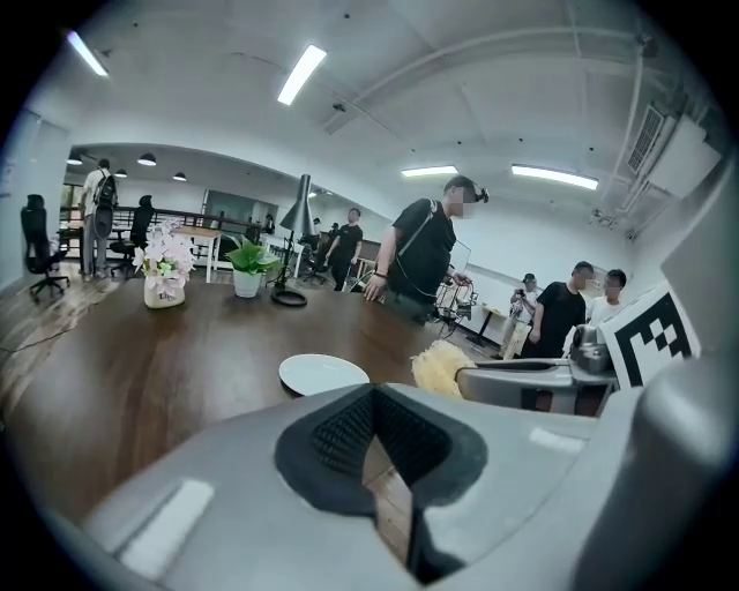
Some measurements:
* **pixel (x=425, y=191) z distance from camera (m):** 4.15
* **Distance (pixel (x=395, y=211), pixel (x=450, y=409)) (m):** 5.40
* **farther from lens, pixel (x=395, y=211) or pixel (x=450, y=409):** pixel (x=395, y=211)
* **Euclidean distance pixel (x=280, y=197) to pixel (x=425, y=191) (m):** 3.87
